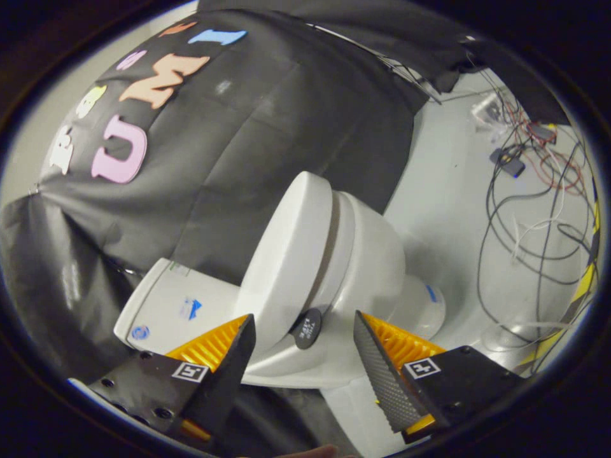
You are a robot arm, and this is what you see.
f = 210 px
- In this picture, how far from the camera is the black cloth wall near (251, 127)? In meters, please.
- 0.620 meters
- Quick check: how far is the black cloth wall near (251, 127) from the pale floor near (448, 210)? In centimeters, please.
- 70.3 centimeters
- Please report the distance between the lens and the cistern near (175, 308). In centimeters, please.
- 39.4 centimeters
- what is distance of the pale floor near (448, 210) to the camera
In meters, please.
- 0.521 meters
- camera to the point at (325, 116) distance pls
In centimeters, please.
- 65.1 centimeters
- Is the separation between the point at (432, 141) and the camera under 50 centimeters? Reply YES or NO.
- NO
